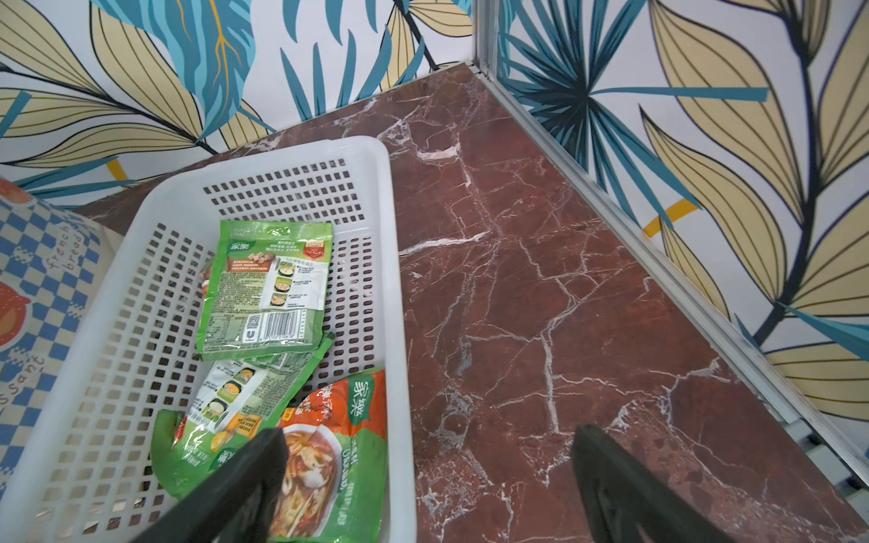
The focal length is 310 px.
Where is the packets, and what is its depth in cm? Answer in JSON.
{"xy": [265, 287], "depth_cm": 33.9}
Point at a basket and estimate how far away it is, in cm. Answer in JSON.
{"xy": [117, 301], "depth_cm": 27.1}
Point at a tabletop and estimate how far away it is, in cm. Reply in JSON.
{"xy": [518, 281], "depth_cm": 33.6}
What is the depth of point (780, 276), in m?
0.270
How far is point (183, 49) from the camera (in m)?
0.443
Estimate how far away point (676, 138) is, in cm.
31.1
